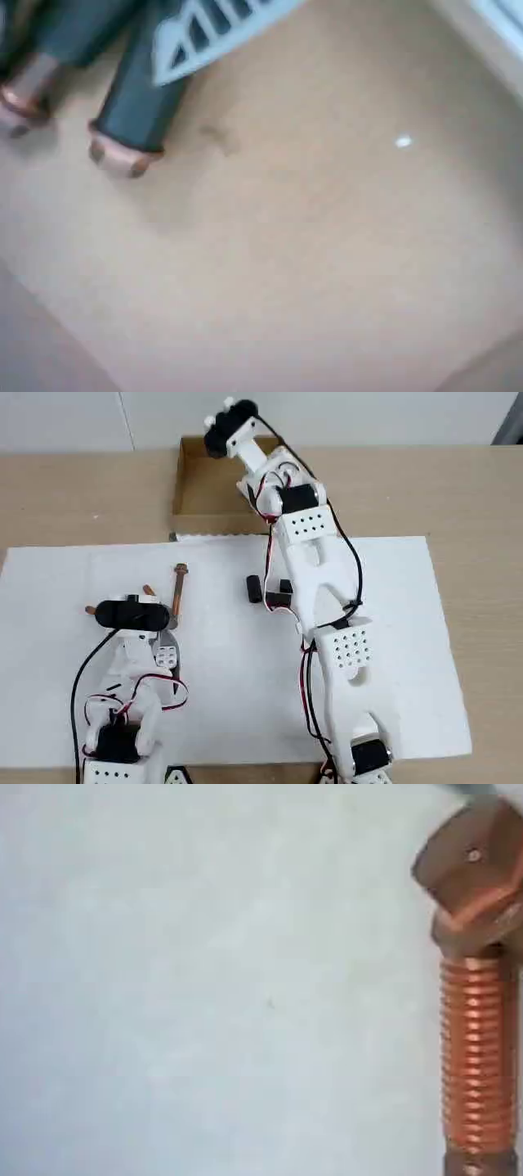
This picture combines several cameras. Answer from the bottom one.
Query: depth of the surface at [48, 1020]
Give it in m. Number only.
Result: 0.167
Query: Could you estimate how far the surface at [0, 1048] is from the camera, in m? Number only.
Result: 0.166
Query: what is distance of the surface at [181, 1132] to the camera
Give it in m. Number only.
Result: 0.162
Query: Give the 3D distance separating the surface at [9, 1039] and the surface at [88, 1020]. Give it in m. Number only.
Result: 0.019
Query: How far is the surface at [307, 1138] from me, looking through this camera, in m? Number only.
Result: 0.161
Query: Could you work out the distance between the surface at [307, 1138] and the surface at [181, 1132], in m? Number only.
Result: 0.030
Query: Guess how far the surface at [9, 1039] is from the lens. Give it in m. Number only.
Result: 0.166
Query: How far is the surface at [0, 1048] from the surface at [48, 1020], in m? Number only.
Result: 0.013
